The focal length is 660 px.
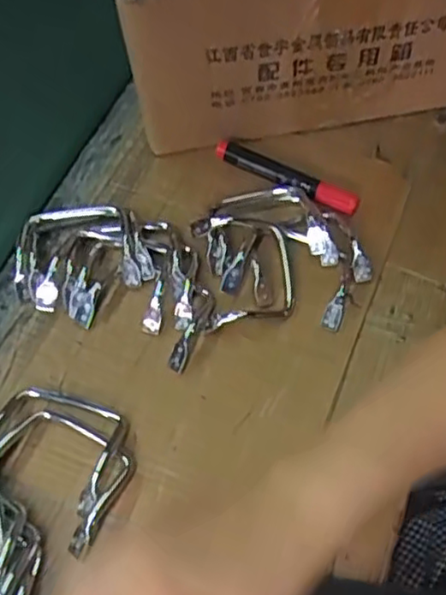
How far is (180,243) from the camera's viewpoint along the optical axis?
54.2 centimetres

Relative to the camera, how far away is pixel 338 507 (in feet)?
1.016

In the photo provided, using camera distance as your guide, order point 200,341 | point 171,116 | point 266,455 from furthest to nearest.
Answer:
point 171,116, point 200,341, point 266,455

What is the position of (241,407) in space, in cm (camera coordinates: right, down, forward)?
(1.4, 8.0, 47.3)

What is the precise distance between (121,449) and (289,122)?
0.320 meters

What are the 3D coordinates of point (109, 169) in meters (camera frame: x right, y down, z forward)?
(-0.099, -0.112, 0.606)

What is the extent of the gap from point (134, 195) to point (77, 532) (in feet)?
0.933

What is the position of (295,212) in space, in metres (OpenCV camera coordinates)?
(0.062, -0.070, 0.558)

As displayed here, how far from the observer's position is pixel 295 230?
1.791 feet

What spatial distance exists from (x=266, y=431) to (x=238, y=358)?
0.205 feet

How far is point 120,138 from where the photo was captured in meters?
0.630

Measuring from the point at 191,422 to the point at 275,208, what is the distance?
199mm

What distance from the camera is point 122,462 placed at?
45.6cm

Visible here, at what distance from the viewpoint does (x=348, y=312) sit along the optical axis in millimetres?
512

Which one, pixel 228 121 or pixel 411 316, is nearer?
pixel 411 316

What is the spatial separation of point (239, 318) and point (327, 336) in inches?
2.69

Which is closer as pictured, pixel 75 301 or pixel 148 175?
pixel 75 301

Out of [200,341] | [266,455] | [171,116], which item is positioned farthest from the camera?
[171,116]

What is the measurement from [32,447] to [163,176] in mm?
255

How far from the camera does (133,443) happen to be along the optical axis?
466 mm

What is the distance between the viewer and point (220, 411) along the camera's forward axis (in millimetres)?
472

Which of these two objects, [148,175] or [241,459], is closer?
[241,459]

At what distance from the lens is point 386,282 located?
1.725ft
